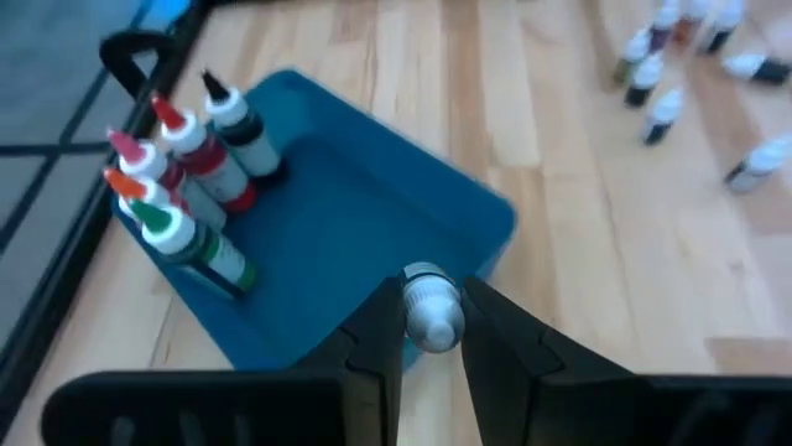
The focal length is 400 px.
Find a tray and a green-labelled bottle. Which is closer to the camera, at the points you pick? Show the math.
Tray: at (373, 209), depth ≈ 34.3 cm
Green-labelled bottle: at (193, 247), depth ≈ 25.5 cm
Compare the depths: 25.5 < 34.3
Closer to the camera: green-labelled bottle
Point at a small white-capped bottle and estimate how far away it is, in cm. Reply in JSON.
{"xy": [762, 161], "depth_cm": 27.8}
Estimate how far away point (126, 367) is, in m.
0.304
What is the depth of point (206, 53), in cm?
49.3
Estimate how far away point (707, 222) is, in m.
0.297
